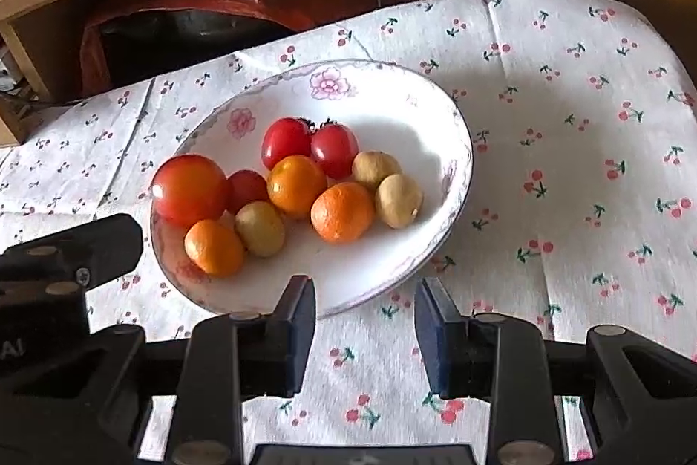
Left or right: which direction should I push the cherry-print cloth at (603, 208) to close its gap with the photo's centre line? left
If the tan round fruit at (397, 197) tows the small red tomato at (286, 137) behind it, which way is the pair heading in the image, left or right? right
After a left-right flip of the picture, where would the tan round fruit at (397, 197) sit relative to the small red tomato at (286, 137): left or right? left
